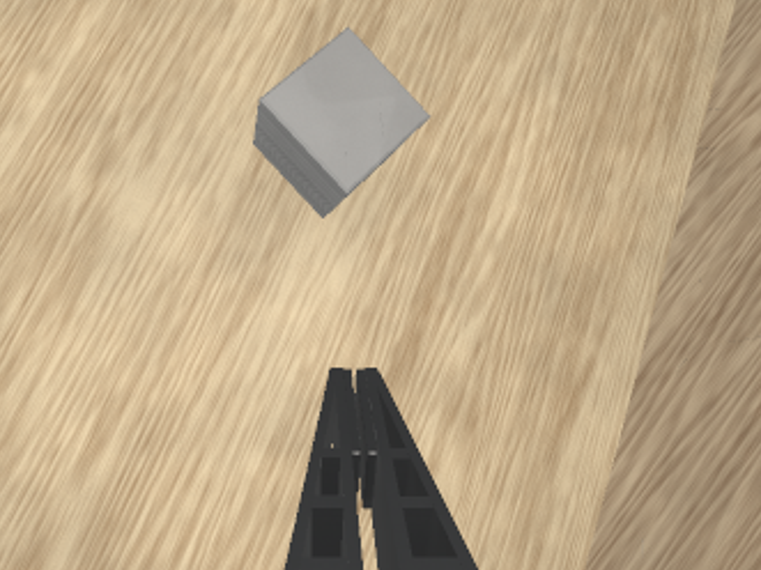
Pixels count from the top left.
Query: Is the pointing axis of your fingers within 1 in of the cube? Reply YES or NO.
Result: NO.
Query: Is the pointing axis of your fingers within 0.99 in of the surface at [398, 279]? Reply YES or NO.
Result: NO.
Query: Is the pointing axis of your fingers within 2 in of the surface at [224, 17]? Reply YES or NO.
Result: NO.
Query: What's the spacing between the jaw tips and the surface at [500, 490], in inches? Tell me briefly.
Result: 5.5 in, roughly.
